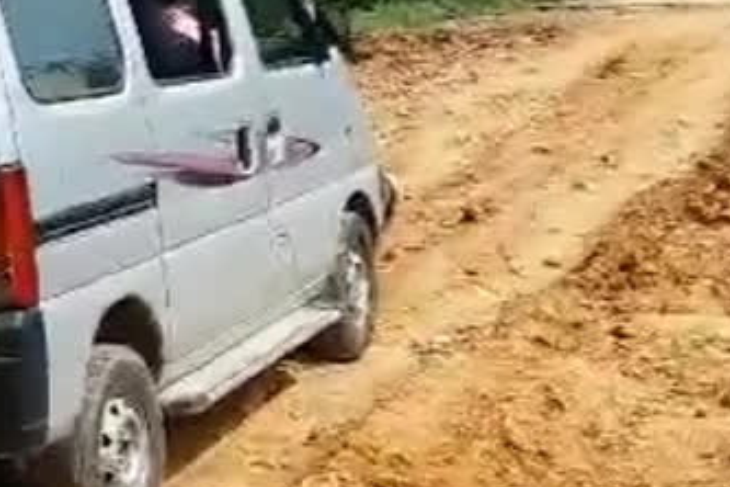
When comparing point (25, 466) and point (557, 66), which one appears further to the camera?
point (557, 66)

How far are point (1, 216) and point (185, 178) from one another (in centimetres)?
120

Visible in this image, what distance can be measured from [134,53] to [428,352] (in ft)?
8.68

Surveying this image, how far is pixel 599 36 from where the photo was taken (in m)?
18.0

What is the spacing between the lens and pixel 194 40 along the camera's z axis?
7271 mm

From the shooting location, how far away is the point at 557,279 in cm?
1021

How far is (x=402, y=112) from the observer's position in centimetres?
1502

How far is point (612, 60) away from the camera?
16349 mm

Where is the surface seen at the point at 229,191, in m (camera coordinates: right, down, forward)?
(-0.42, -0.16, 7.26)

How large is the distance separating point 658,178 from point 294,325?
4727 millimetres

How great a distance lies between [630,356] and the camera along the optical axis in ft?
28.4

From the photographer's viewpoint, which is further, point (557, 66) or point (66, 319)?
point (557, 66)

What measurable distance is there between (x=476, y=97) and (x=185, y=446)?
806 cm

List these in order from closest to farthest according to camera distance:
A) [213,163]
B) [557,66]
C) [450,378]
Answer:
[213,163], [450,378], [557,66]

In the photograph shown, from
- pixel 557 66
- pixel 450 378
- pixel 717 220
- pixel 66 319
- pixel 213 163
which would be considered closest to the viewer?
pixel 66 319

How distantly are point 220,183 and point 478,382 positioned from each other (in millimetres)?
1548

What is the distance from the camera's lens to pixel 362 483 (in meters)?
7.00

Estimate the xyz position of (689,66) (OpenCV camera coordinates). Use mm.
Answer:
(2167, -1179, 15732)

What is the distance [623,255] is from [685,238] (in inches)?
17.2

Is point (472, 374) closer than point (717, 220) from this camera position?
Yes

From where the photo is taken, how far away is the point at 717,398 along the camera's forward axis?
8.00m

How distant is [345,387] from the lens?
27.7ft

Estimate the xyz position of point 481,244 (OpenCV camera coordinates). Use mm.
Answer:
(547, 6, 11027)
